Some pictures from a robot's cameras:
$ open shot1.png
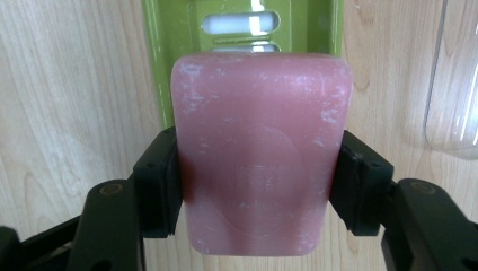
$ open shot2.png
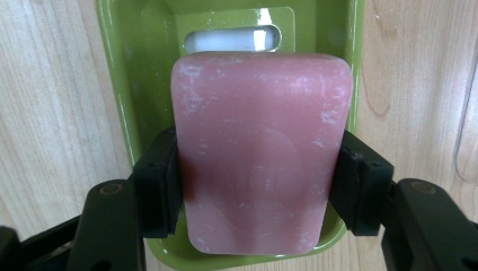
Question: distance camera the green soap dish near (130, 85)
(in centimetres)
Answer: about 8.9 cm

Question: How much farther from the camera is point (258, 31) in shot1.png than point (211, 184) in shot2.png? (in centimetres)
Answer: 6.6 cm

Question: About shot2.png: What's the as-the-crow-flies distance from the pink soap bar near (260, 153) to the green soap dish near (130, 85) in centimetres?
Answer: about 5.7 cm

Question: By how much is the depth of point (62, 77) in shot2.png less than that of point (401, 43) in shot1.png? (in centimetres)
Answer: 4.2 cm

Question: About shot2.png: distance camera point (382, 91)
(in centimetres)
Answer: about 13.2 cm

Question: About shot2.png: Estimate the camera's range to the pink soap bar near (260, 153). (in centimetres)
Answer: about 6.4 cm

